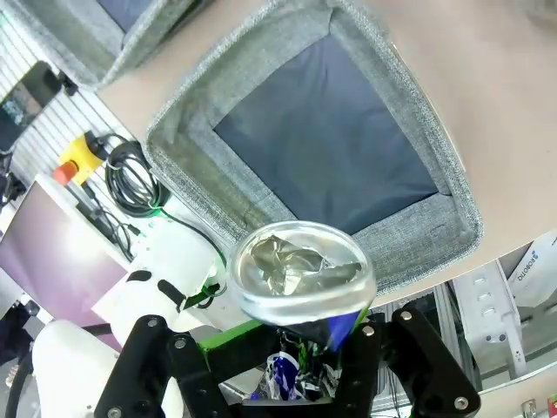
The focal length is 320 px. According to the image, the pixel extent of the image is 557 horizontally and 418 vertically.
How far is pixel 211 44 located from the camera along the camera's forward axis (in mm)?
274

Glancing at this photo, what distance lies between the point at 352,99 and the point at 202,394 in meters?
0.270

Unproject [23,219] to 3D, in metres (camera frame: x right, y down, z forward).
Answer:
(-0.649, 0.011, 0.609)

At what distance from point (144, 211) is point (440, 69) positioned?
1.842 feet

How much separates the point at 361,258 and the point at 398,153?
0.221 metres

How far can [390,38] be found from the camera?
0.243m

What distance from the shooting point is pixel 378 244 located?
0.375 meters

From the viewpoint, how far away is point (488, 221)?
34.2 cm

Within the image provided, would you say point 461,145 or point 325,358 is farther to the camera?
point 461,145

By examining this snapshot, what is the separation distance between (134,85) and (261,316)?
0.315 meters

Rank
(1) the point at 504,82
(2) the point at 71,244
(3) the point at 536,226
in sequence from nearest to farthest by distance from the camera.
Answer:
(1) the point at 504,82 < (3) the point at 536,226 < (2) the point at 71,244

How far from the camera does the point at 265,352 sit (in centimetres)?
11.7

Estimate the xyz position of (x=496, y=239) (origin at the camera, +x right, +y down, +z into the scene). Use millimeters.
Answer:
(296, 33, 355)

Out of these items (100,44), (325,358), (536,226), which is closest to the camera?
(325,358)

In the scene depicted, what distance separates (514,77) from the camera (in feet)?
0.760

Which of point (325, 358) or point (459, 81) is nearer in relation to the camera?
point (325, 358)

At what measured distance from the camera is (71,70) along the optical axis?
0.929 ft

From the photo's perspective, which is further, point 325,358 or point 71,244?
point 71,244

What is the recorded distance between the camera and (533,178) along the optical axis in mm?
291

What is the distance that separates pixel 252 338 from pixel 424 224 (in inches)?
11.18

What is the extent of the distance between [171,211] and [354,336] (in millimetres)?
540

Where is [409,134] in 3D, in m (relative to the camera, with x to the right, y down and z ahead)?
(0.128, -0.079, 0.284)

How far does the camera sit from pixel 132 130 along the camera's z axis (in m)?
0.347
